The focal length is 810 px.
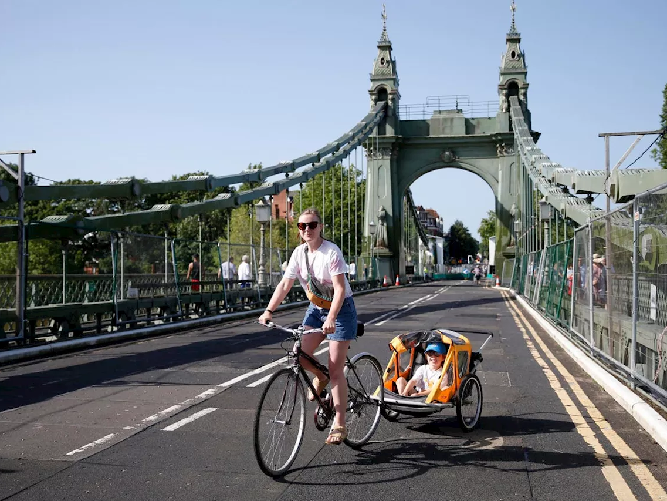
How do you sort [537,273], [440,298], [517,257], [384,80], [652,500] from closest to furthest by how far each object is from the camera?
[652,500]
[537,273]
[440,298]
[517,257]
[384,80]

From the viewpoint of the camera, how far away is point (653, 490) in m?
4.91

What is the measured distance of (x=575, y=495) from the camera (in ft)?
15.8

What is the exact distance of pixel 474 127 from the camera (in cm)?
5958

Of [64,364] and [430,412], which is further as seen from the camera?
[64,364]

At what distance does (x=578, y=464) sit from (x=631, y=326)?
3.19m

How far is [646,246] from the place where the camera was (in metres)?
7.62

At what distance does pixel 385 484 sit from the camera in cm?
503

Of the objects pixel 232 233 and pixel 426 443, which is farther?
pixel 232 233

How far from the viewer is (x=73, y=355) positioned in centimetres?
1219

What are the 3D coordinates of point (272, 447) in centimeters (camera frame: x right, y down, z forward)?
(-39, 125, 512)

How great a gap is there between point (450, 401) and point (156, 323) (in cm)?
1298

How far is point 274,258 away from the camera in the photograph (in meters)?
27.8

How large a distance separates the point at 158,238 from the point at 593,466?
13.9m

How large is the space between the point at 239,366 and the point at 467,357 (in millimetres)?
4547

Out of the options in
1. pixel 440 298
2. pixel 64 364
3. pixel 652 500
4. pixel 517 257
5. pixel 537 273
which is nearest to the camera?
pixel 652 500

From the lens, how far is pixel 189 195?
211 feet

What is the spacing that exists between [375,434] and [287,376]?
1.58m

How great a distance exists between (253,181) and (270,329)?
14856mm

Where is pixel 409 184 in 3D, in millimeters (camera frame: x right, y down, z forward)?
(5588, -4853, 59719)

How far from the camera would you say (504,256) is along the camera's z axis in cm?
5641

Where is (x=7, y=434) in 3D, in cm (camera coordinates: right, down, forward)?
(-256, 144, 633)

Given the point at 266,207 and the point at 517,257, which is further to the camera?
the point at 517,257
